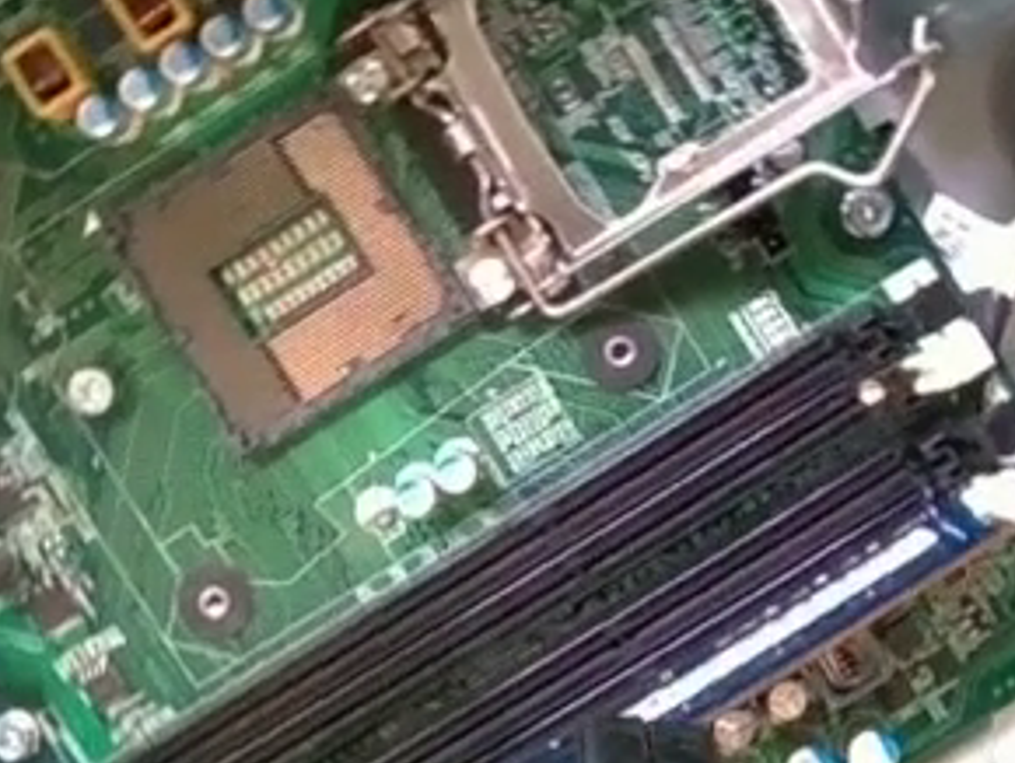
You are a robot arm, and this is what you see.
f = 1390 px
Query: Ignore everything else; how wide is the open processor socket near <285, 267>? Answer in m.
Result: 0.039
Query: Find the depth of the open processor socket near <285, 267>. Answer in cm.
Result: 21.3
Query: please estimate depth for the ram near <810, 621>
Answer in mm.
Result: 194
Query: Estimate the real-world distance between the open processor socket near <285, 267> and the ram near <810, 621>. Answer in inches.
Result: 3.7
